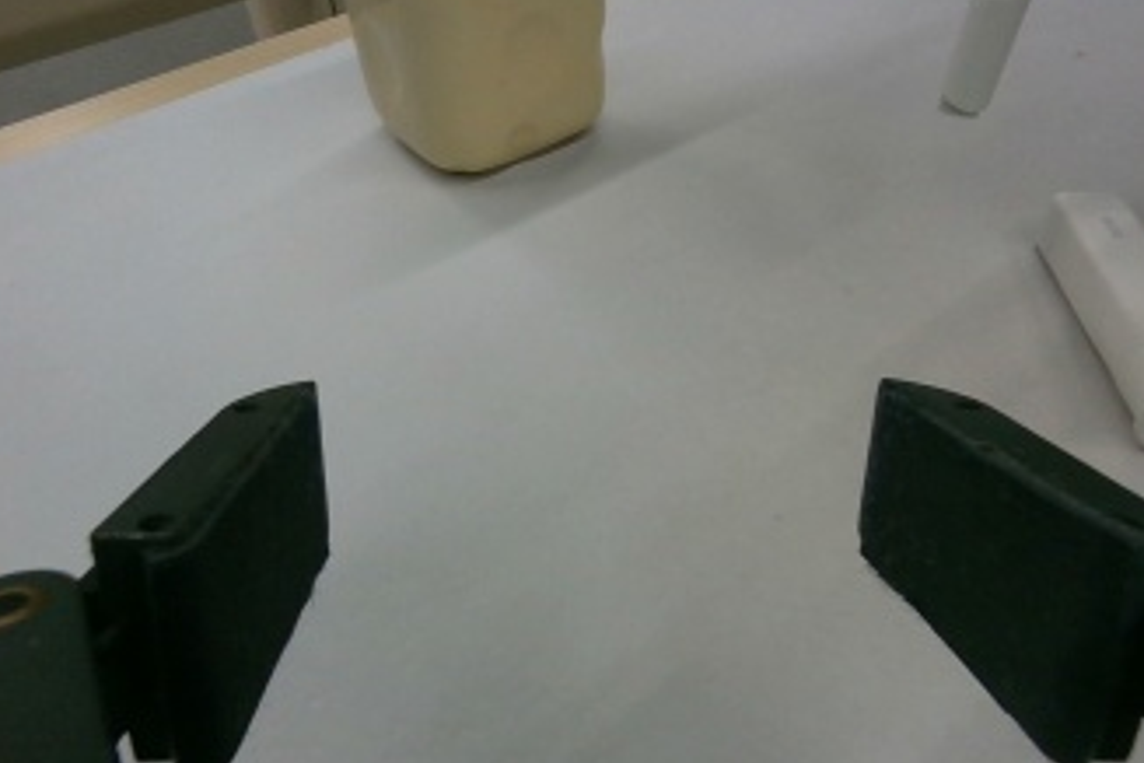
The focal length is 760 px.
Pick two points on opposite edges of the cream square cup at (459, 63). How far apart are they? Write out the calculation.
Physical span ≈ 9.7 cm
Edge pixels: (362, 63), (603, 63)
Apparent span = 603 - 362 = 241 px
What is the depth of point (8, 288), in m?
0.284
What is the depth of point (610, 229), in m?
0.279
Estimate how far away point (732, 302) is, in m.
0.245
